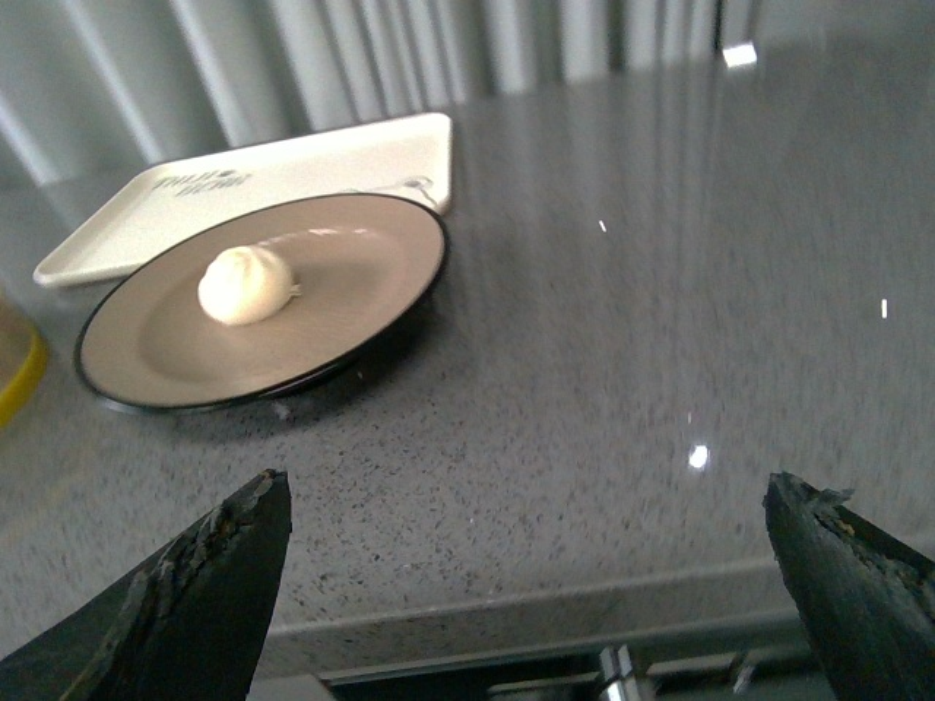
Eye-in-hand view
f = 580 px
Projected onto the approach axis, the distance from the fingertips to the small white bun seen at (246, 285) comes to 9.7 inches.
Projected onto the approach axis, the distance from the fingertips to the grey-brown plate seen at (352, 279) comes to 11.1 inches.
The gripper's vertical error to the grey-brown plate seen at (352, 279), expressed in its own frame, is 3.0 inches down.
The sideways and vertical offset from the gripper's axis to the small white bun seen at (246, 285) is 5.6 inches to the left and 2.6 inches down.
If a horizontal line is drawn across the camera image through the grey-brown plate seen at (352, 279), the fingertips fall below it.
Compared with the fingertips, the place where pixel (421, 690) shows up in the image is lower.
